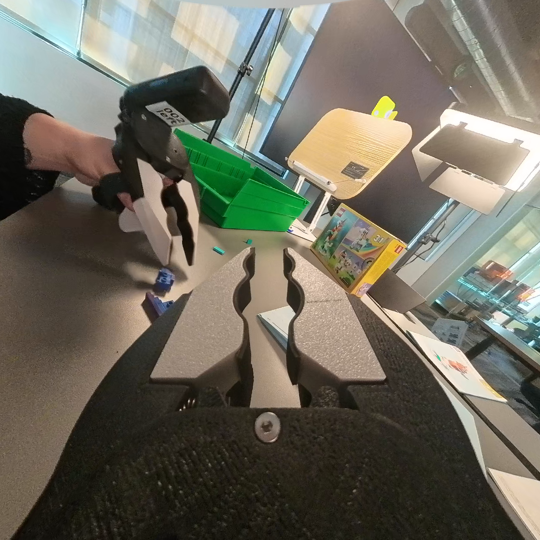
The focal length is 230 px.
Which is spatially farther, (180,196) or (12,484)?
(180,196)

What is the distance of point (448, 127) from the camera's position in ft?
1.595

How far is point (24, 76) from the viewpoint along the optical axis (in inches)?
74.99

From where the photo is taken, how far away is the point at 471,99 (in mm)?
1497

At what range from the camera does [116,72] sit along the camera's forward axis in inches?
83.35

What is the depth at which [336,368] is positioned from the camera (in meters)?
0.066

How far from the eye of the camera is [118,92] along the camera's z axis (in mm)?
2128

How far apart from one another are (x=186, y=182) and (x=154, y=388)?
256 mm

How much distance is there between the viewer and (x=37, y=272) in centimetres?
16.7

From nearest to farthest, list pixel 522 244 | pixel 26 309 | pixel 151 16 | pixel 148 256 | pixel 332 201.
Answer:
pixel 26 309
pixel 148 256
pixel 332 201
pixel 151 16
pixel 522 244

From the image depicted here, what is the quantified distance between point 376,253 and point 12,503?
487 mm

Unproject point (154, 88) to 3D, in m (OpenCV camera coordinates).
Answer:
(-0.112, -0.175, 0.219)

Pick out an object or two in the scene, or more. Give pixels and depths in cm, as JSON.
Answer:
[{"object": "wooden stand", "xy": [347, 152], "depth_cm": 64.4}, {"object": "lego box", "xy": [356, 251], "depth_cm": 48.7}]

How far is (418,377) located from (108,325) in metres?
0.185

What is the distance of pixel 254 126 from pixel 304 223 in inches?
92.54

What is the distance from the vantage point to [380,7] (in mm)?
1218

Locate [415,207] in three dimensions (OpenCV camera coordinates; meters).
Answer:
(1.313, -0.561, 2.040)

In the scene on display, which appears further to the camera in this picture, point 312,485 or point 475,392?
point 475,392
